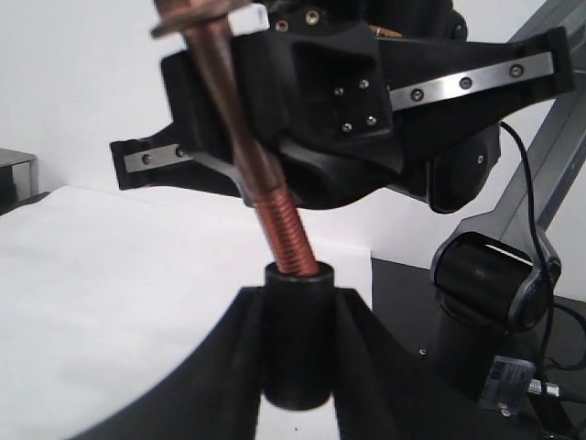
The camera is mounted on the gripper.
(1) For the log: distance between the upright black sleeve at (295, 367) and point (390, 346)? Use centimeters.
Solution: 2.7 centimeters
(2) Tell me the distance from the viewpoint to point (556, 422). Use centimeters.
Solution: 47.7 centimeters
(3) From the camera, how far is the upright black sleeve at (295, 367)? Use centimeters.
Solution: 10.4 centimeters
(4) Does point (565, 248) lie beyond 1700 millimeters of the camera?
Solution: no
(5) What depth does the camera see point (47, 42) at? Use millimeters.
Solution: 735 millimeters
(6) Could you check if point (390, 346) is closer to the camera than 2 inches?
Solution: no
